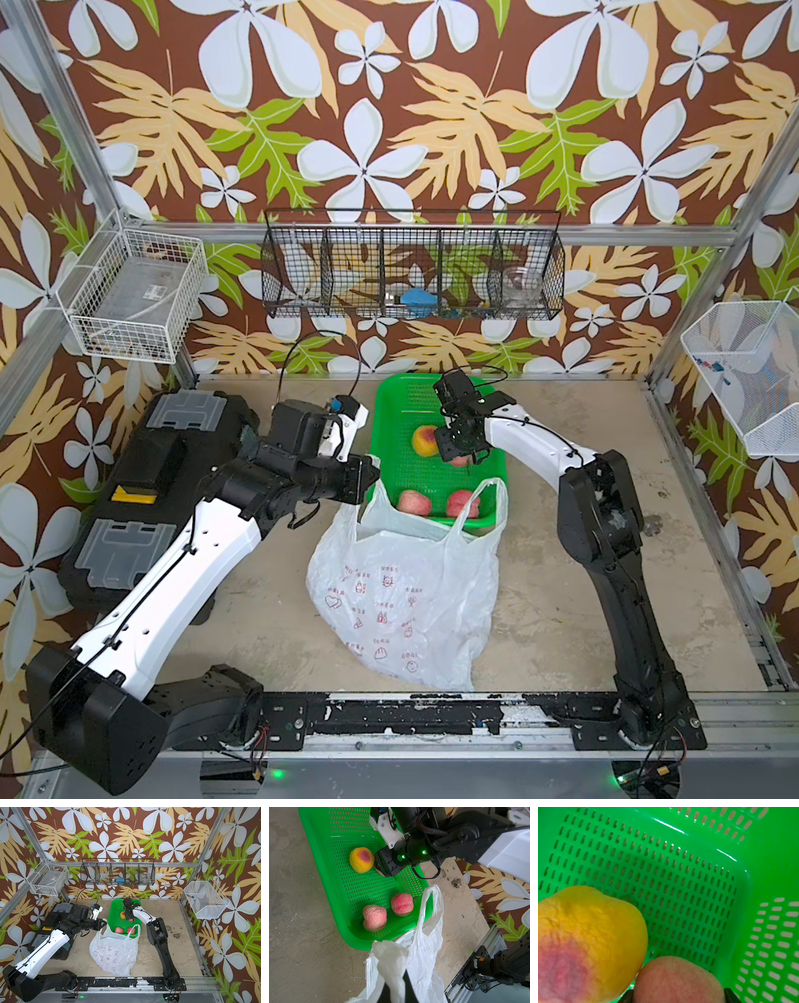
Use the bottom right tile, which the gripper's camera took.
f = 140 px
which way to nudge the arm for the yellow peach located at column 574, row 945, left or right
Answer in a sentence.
In this image, the yellow peach located at column 574, row 945 sits on the gripper's left.
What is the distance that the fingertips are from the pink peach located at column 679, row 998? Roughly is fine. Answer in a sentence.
From the fingertips, the distance to the pink peach located at column 679, row 998 comes to 3 centimeters.
